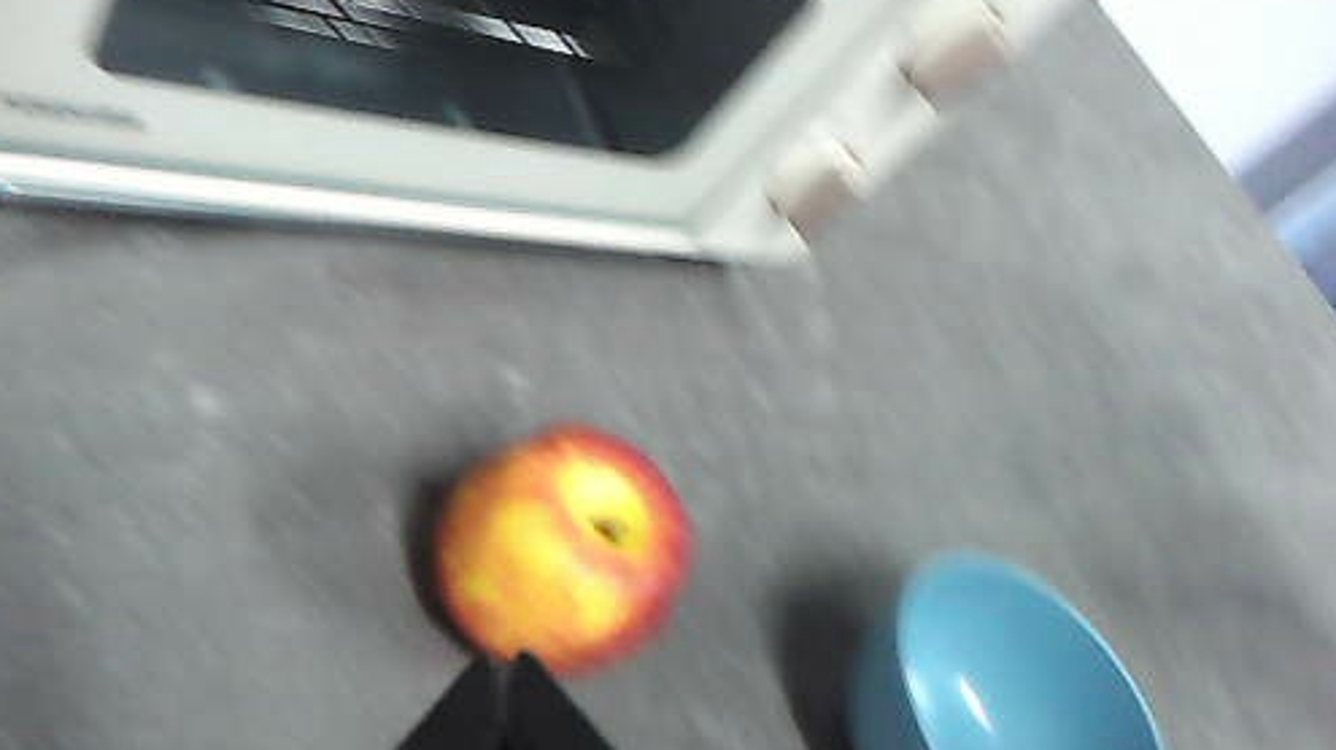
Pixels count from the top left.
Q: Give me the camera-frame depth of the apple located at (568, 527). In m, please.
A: 0.357 m
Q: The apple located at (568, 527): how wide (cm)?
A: 7.9 cm
